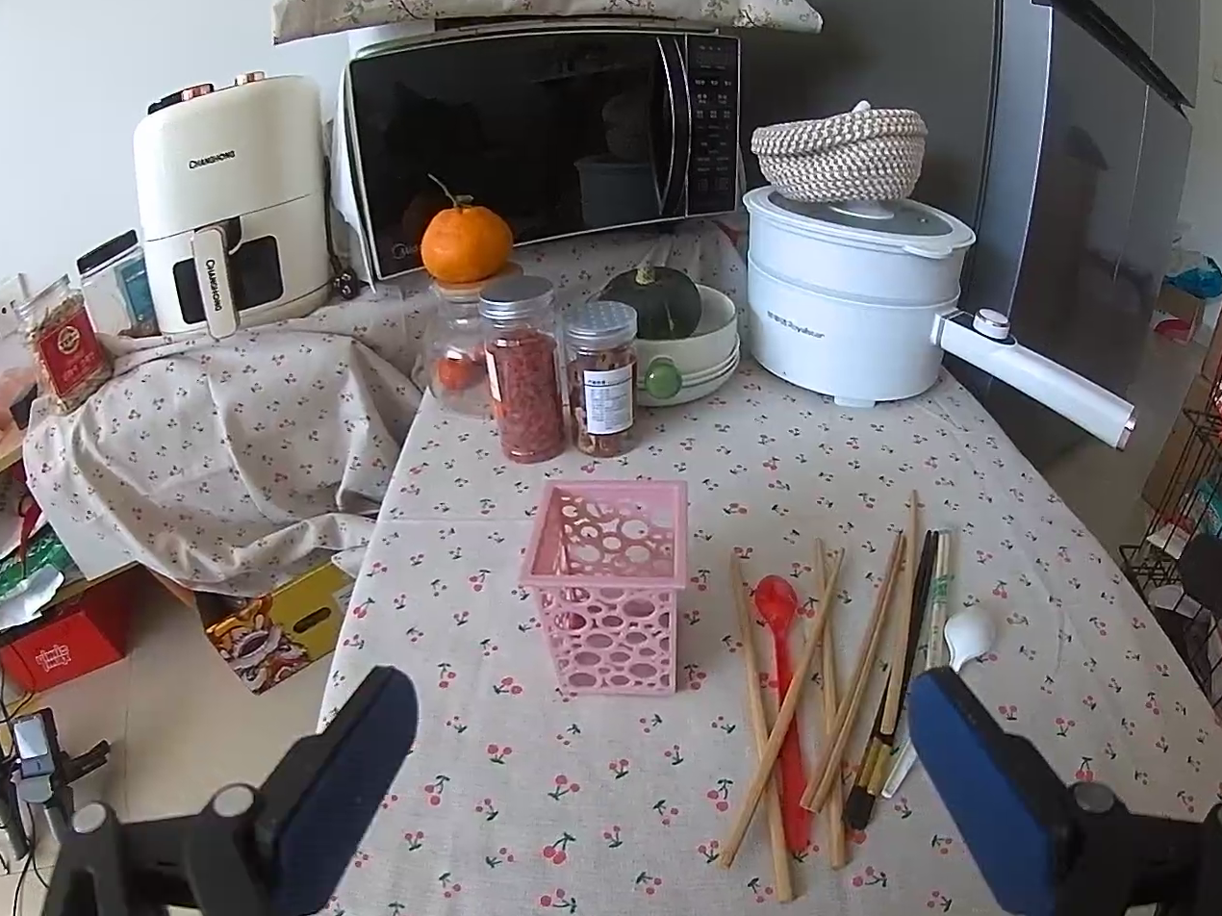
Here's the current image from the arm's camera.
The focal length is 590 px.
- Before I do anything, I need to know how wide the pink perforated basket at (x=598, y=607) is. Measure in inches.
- 2.8in
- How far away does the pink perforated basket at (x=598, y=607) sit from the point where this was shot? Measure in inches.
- 11.1in
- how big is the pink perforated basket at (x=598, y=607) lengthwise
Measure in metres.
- 0.119m
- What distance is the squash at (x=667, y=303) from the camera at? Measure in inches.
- 20.3in
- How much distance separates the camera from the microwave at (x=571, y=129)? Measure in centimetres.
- 53.5cm
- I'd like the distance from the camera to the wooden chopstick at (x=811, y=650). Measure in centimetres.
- 33.6cm
